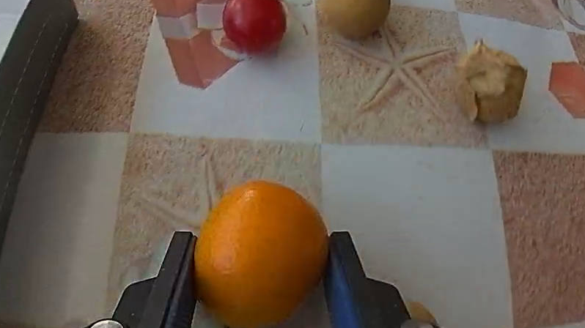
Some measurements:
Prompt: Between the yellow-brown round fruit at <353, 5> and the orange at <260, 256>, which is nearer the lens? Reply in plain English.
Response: the orange

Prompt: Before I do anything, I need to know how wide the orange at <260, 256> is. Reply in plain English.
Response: Close to 3.1 cm.

